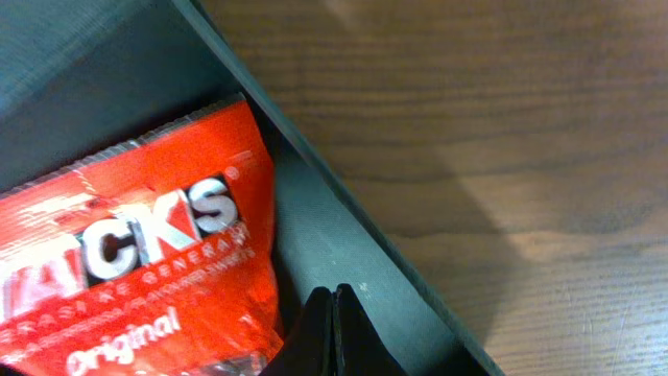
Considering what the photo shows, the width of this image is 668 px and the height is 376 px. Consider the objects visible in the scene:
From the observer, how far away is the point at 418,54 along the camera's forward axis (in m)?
0.156

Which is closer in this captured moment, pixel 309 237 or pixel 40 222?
pixel 40 222

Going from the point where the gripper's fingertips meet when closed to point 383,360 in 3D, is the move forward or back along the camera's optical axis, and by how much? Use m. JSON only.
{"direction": "back", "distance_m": 0.035}

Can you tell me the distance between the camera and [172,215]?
112 millimetres

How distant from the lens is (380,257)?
156mm

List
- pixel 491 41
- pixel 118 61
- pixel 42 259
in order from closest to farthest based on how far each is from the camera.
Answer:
pixel 42 259, pixel 118 61, pixel 491 41

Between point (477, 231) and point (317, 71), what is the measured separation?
10.8 cm

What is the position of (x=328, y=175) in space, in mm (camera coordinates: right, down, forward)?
(-1, -5, 153)

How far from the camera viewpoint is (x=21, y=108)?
0.444ft

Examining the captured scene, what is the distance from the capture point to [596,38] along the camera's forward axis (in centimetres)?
16.3

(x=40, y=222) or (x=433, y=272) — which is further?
(x=433, y=272)

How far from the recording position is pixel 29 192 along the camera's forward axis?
0.346ft

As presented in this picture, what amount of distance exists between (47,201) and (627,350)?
10.65 inches

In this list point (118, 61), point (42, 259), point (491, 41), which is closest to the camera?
point (42, 259)

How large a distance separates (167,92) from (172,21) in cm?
3.0

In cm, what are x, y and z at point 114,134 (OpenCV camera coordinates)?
(-8.8, -2.1, 13.7)

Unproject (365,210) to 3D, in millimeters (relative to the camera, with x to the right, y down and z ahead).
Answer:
(16, 11, 159)

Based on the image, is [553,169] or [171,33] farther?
[553,169]

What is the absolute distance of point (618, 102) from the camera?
0.547 feet

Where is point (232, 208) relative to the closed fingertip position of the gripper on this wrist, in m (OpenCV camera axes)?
(-0.034, -0.027, 0.023)

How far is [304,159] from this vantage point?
15.0 centimetres

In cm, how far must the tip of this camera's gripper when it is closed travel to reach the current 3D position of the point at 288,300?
6.3

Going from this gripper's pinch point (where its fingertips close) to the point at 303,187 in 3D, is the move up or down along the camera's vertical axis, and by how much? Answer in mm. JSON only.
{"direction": "up", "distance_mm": 34}

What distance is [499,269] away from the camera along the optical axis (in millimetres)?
168

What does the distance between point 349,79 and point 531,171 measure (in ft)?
0.329

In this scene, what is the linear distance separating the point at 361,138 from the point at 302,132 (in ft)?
0.090

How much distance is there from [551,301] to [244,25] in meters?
0.200
